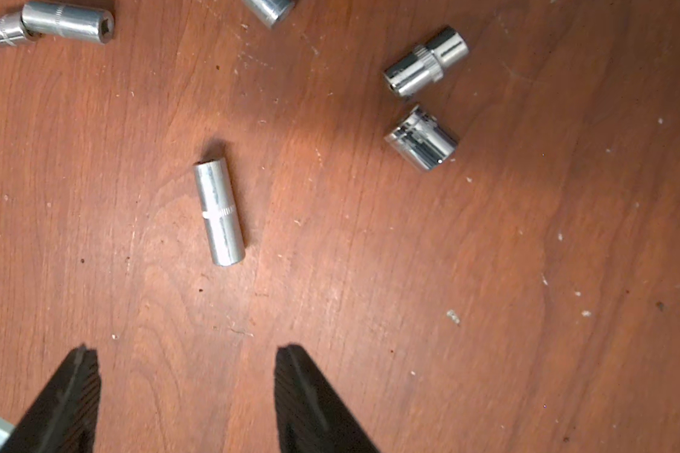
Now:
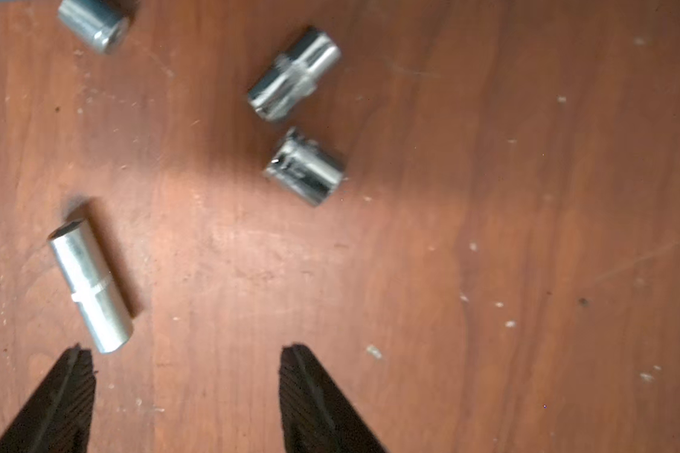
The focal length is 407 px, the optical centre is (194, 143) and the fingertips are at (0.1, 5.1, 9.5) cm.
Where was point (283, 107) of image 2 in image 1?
[413, 86]
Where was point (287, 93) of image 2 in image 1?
[419, 75]
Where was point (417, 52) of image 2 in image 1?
[533, 63]
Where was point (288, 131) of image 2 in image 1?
[413, 108]
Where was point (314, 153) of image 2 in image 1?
[433, 127]
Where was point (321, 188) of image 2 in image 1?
[433, 157]
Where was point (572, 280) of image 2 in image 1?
[651, 283]
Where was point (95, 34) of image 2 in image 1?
[268, 10]
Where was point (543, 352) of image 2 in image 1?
[615, 346]
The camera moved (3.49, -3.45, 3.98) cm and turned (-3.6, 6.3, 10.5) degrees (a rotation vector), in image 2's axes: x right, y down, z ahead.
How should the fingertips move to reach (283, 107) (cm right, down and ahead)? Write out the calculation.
In image 1: (413, 86)
Lens distortion: small
Corrected for the turn = (413, 86) rotated by (3.6, -6.3, -10.5) degrees = (345, 29)
Disparity in y = 29 - 107 = -78 px
Pixels from centre = 29 - 143 = -114 px
Depth = (focal length × move down - pixels from centre × move ahead) / disparity = (407 × (-3.45) - (-114) × 3.98) / (-78) = (-1404.15 - (-453.72)) / (-78) = -950.43 / (-78) = 12.2 cm
Right of the camera = (x - centre x) × depth / focal length = (283 - 194) × 12.2 / 407 = 2.7 cm
Down from the camera = (y - centre y) × depth / focal length = (107 - 143) × 12.2 / 407 = -1.1 cm
From the fingertips = (right, down, depth) - fingertips = (2.7, -1.1, 12.2) - (0.1, 5.1, 9.5) = (2.6, -6.2, 2.7) cm
Would the fingertips close on that exact spot? no
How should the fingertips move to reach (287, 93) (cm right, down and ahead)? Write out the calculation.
In image 1: (419, 75)
Lens distortion: small
Corrected for the turn = (419, 75) rotated by (3.6, -6.3, -10.5) degrees = (349, 18)
Disparity in y = 18 - 93 = -75 px
Pixels from centre = 18 - 143 = -125 px
Depth = (focal length × move down - pixels from centre × move ahead) / disparity = (407 × (-3.45) - (-125) × 3.98) / (-75) = (-1404.15 - (-497.5)) / (-75) = -906.65 / (-75) = 12.1 cm
Right of the camera = (x - centre x) × depth / focal length = (287 - 194) × 12.1 / 407 = 2.8 cm
Down from the camera = (y - centre y) × depth / focal length = (93 - 143) × 12.1 / 407 = -1.5 cm
From the fingertips = (right, down, depth) - fingertips = (2.8, -1.5, 12.1) - (0.1, 5.1, 9.5) = (2.7, -6.6, 2.6) cm
Would the fingertips close on that exact spot? no
